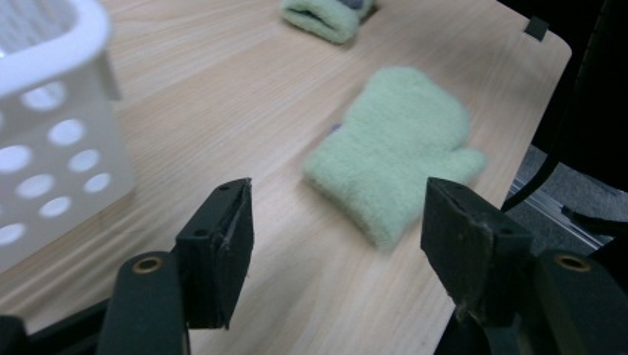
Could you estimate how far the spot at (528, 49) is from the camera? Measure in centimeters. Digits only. 30.9
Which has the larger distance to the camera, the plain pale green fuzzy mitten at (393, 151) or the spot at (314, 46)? spot at (314, 46)
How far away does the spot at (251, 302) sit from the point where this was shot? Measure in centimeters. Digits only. 13.0
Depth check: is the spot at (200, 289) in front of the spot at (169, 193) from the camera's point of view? Yes
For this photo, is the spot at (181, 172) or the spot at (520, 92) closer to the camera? spot at (181, 172)
